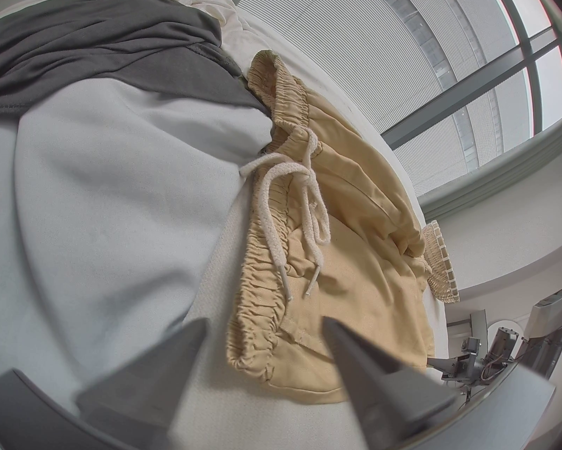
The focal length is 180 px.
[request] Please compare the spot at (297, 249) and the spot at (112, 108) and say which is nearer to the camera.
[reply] The spot at (112, 108) is nearer the lens.
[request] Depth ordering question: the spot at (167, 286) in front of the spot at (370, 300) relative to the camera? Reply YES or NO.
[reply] YES
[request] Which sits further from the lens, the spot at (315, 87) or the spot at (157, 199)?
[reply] The spot at (315, 87) is further.
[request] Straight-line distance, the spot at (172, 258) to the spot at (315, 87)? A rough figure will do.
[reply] It comes to 20 in.
